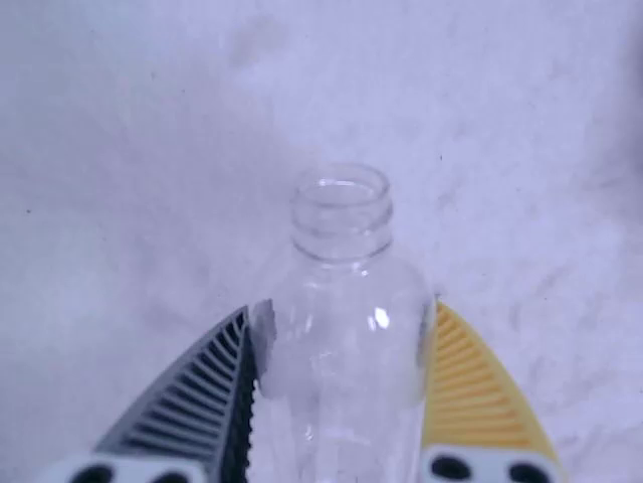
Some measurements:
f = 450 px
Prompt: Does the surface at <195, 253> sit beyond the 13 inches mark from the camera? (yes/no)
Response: no

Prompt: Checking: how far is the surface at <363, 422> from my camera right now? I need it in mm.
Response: 144 millimeters

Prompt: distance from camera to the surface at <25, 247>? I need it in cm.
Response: 16 centimeters

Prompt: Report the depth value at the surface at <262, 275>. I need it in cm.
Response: 16 centimeters

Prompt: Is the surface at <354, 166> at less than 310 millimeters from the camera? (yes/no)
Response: yes

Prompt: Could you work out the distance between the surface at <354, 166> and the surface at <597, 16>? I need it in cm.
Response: 10 centimeters

